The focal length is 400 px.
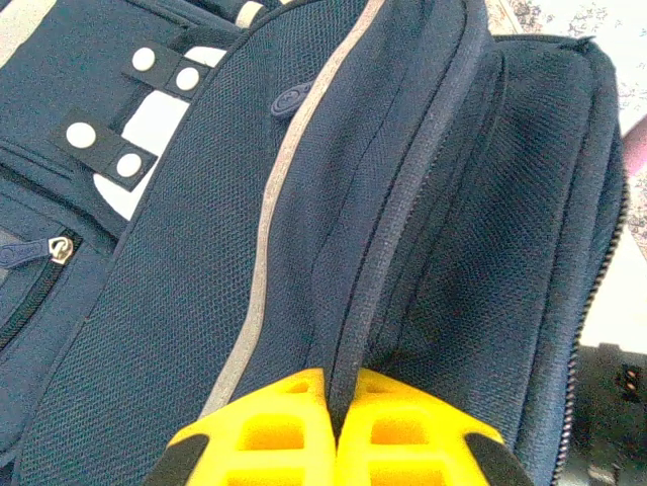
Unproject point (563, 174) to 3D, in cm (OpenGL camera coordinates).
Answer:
(5.6, 1.6, -9.3)

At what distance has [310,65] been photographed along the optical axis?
5.84 inches

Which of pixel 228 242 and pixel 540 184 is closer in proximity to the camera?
pixel 540 184

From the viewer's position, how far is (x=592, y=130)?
9.4 centimetres

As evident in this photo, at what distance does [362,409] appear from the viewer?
0.070 meters

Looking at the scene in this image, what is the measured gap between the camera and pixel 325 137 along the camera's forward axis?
0.370 feet

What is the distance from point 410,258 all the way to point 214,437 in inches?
2.42

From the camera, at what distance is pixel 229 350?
0.427ft

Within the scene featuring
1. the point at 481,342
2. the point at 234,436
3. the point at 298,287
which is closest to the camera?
the point at 234,436

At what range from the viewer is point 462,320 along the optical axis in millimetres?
98

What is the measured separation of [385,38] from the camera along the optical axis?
108 mm

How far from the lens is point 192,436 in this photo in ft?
0.205

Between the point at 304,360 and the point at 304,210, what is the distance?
0.042 metres

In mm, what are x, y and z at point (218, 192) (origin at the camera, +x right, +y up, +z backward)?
(-41, 19, -149)

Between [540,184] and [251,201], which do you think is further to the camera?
[251,201]

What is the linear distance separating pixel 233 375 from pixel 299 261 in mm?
44

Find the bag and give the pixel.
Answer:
(182, 304)

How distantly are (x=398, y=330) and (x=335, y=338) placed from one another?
3.1 centimetres
